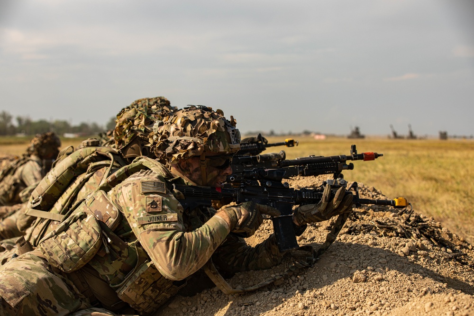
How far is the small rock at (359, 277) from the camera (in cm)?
423.0
